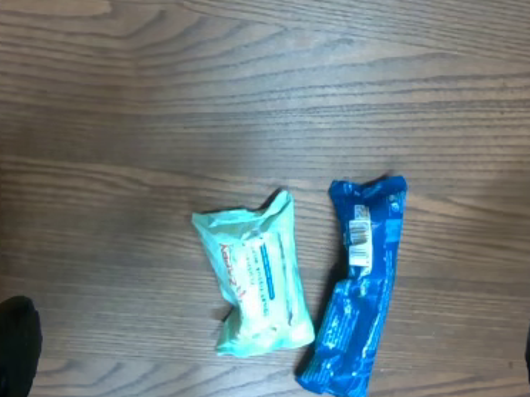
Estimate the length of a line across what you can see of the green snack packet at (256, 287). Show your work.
True span ≈ 11.4 cm
Endpoints: (242, 210), (269, 351)
Span in the image = √((269 - 242)² + (351 - 210)²) = 144 px
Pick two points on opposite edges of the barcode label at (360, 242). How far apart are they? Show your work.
True span ≈ 3.6 cm
Endpoints: (360, 219), (360, 266)
Span in the image = 266 - 219 = 47 px
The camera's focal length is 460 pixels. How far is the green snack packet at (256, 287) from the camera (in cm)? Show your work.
Distance from the camera = focal length × true span / span in the image = 460 × 11.4 / 144 = 36.4 cm
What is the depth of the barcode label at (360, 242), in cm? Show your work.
Distance from the camera = focal length × true span / span in the image = 460 × 3.6 / 47 = 35.2 cm
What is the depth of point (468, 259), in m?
0.41
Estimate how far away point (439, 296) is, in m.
0.41
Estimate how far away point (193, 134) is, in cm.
36.2
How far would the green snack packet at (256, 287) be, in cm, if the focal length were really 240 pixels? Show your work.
Distance from the camera = focal length × true span / span in the image = 240 × 11.4 / 144 = 19.0 cm
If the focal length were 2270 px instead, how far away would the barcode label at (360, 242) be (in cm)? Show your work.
Distance from the camera = focal length × true span / span in the image = 2270 × 3.6 / 47 = 173.9 cm
